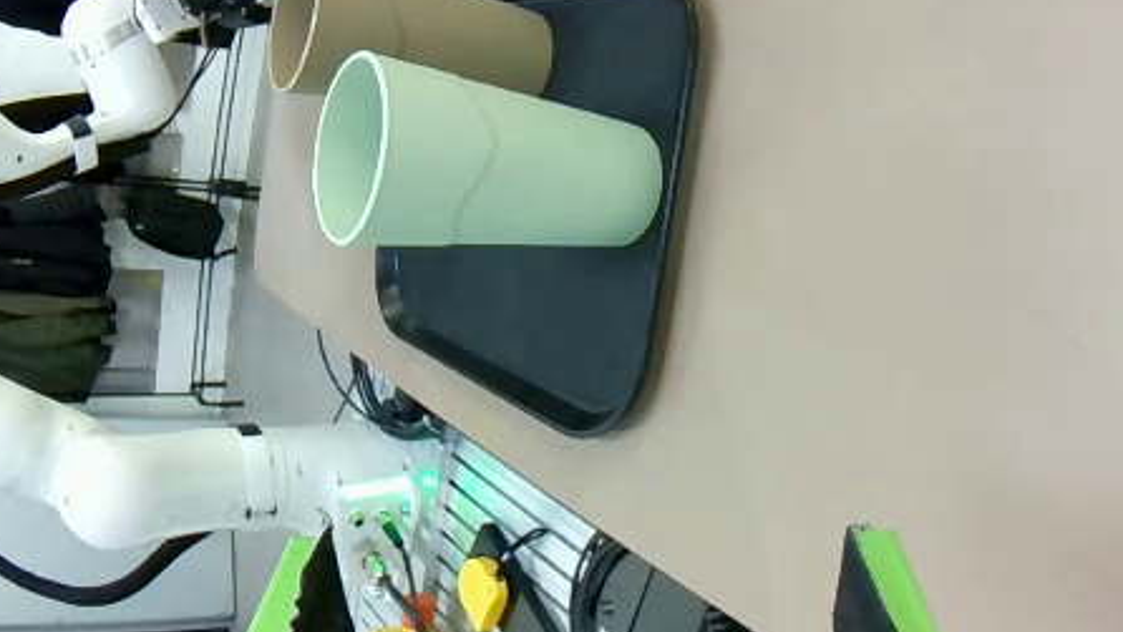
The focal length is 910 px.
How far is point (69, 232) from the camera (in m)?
3.583
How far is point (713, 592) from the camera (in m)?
0.423
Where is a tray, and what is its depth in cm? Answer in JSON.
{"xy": [550, 326], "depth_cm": 54.5}
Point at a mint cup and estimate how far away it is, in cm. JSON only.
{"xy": [431, 157], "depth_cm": 37.7}
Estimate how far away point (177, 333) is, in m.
4.146
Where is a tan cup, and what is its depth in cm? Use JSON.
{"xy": [343, 3], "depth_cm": 45.9}
